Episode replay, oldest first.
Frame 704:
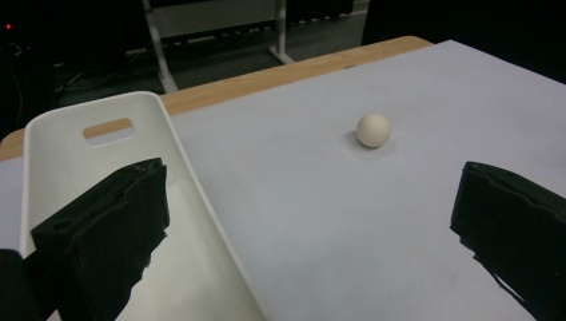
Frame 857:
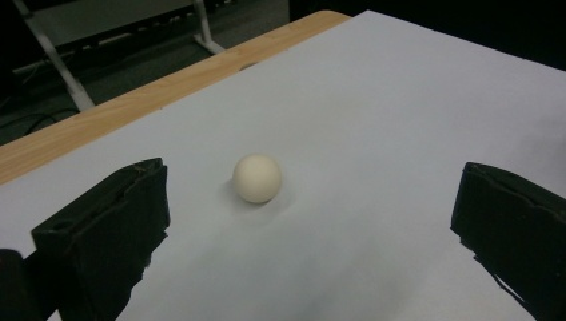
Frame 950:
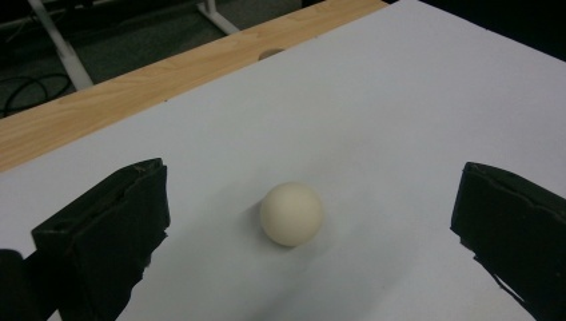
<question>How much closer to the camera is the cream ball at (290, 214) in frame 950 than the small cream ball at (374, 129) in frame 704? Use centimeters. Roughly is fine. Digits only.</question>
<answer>16</answer>
